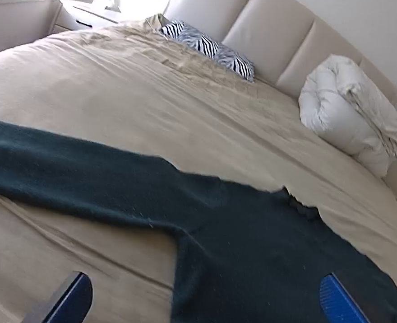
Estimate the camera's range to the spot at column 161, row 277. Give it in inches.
I'd estimate 9.9 inches.
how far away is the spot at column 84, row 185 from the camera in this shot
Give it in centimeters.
Maybe 28.6 centimeters.
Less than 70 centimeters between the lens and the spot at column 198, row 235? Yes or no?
Yes.
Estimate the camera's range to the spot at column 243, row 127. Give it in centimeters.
76.6 centimeters or so.
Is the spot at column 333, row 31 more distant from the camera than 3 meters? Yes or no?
No.
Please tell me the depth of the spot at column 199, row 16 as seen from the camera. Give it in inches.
Its depth is about 67.4 inches.
